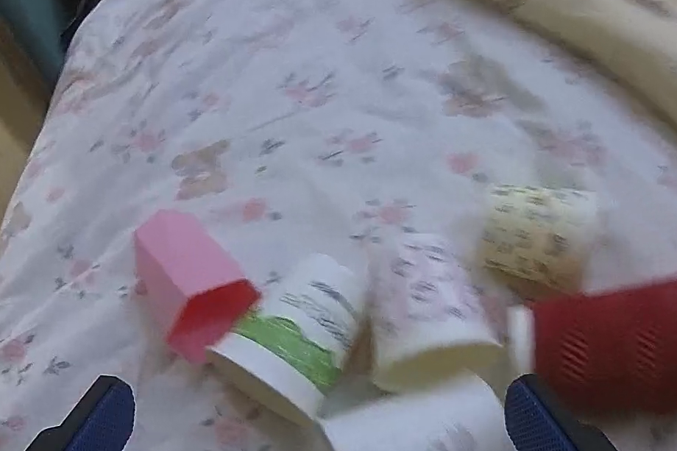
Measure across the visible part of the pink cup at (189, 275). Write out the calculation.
Actual size ≈ 6.1 cm
Endpoints: (149, 315), (220, 246)
Size in pixels = sqrt((220 - 149)^2 + (315 - 246)^2) = 99 px
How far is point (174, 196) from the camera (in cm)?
36.0
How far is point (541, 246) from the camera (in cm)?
23.6
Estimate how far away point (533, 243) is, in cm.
23.9
